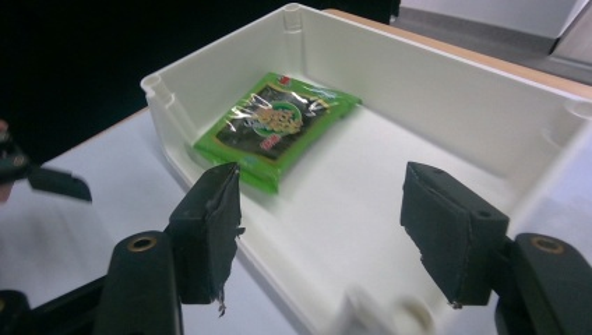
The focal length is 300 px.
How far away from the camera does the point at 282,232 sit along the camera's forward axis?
248 millimetres

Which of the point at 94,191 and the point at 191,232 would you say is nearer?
the point at 191,232

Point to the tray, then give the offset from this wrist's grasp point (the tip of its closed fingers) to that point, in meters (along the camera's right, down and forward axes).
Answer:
[434,91], offset (0.111, -0.072, 0.147)

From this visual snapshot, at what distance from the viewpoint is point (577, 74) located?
1.20m

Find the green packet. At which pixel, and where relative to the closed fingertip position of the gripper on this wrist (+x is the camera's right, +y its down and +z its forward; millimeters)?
[277, 129], offset (-27, -44, 187)

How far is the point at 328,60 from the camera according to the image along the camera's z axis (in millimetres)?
340

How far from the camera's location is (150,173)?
0.31 metres

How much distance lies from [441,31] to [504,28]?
0.27m

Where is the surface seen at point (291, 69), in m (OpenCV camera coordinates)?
(-0.005, -0.122, 0.378)

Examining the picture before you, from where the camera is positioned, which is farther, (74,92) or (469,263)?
(74,92)

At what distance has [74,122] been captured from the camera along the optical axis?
2.063ft

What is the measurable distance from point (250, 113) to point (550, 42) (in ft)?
5.17

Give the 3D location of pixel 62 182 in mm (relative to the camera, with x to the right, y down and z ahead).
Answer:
(-163, 11, 211)

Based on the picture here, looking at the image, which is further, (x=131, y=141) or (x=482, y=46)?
(x=482, y=46)

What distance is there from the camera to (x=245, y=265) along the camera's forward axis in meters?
0.23

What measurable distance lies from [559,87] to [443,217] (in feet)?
1.22

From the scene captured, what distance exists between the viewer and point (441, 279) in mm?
80

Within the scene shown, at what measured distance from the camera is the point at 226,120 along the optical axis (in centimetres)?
31.9

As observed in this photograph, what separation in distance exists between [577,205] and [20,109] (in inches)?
31.55
